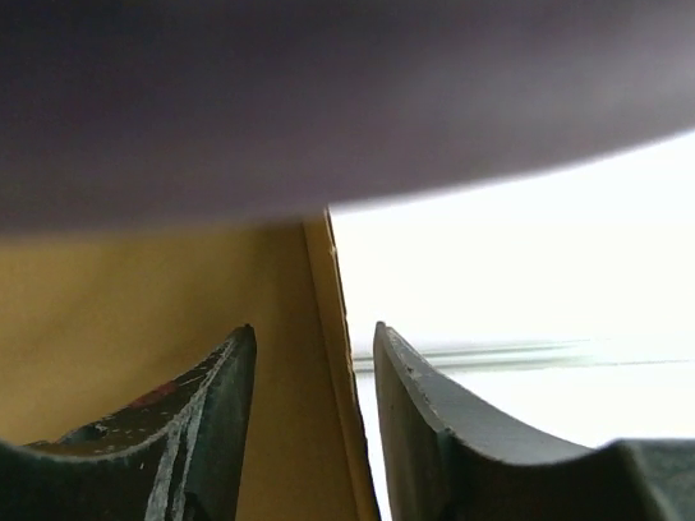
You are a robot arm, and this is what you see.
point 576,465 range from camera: 0.039 metres
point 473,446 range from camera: 0.066 metres
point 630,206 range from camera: 0.699 metres
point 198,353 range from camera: 0.166 metres
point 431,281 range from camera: 0.785 metres
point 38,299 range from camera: 0.157 metres
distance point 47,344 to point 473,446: 0.146 metres
